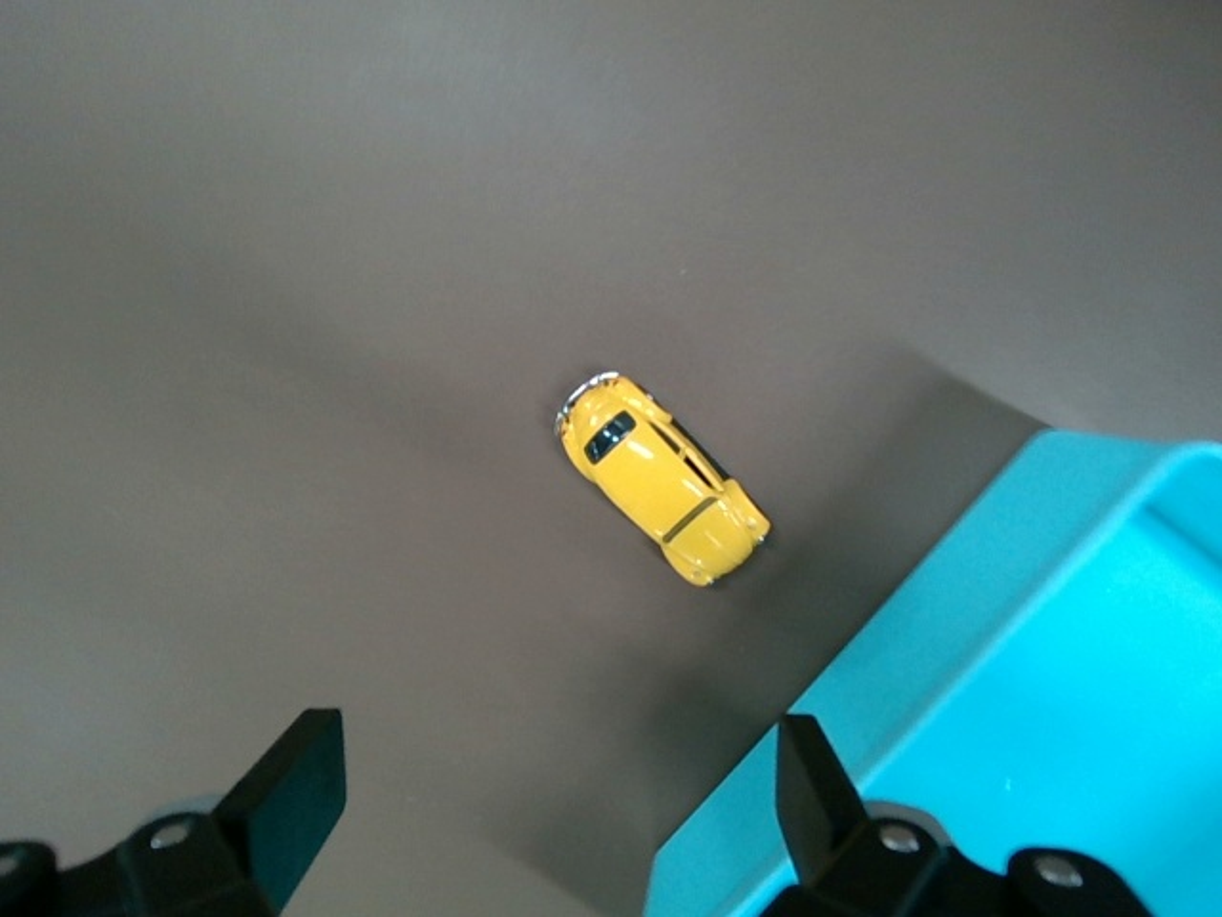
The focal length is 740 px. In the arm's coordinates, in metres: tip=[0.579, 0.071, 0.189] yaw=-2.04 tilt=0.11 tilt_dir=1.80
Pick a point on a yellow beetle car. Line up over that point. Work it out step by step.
Yellow beetle car: pixel (621, 438)
Spot straight below the gripper: (622, 511)
Gap right in the image ~ 0.002 m
Gap up in the image ~ 0.040 m
Image right, in the arm's axes = (cos(yaw), sin(yaw)) = (cos(-2.04), sin(-2.04)) = (-0.452, -0.892)
Image up, in the arm's axes = (-sin(yaw), cos(yaw)) = (0.892, -0.452)
Move = gap right * image right + gap up * image up = 0.002 * (-0.452, -0.892) + 0.040 * (0.892, -0.452) = (0.035, -0.020) m
Target = tip + move = (0.579, 0.071) + (0.035, -0.020) = (0.614, 0.051) m
Length of the move = sqrt(0.035**2 + (-0.020)**2) = 0.040 m
Lined up before moving (within 0.02 m)? 0.040 >= 0.02, so no
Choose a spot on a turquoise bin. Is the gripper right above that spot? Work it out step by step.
Turquoise bin: pixel (1028, 696)
Spot straight below the gripper: (622, 511)
Gap right in the image ~ 0.196 m
Gap up in the image ~ -0.089 m
Image right, in the arm's axes = (cos(yaw), sin(yaw)) = (cos(-2.04), sin(-2.04)) = (-0.452, -0.892)
Image up, in the arm's axes = (-sin(yaw), cos(yaw)) = (0.892, -0.452)
Move = gap right * image right + gap up * image up = 0.196 * (-0.452, -0.892) + (-0.089) * (0.892, -0.452) = (-0.168, -0.135) m
Target = tip + move = (0.579, 0.071) + (-0.168, -0.135) = (0.411, -0.064) m
Length of the move = sqrt((-0.168)**2 + (-0.135)**2) = 0.216 m
Lined up (within 0.02 m)? 0.216 >= 0.02, so no
